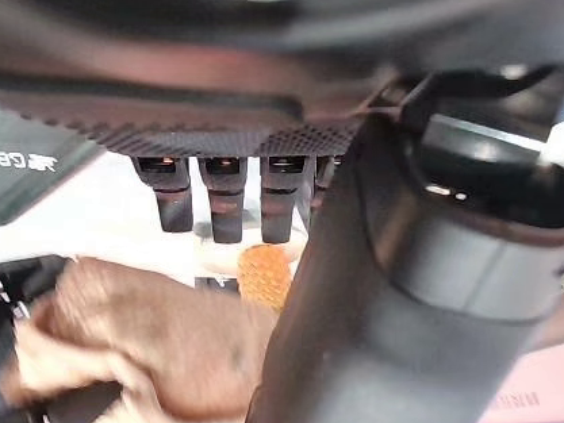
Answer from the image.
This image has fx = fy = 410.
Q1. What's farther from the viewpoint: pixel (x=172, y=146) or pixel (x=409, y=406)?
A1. pixel (x=172, y=146)

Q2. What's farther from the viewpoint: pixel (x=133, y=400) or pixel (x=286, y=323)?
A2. pixel (x=133, y=400)

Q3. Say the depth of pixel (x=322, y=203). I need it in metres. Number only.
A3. 0.071

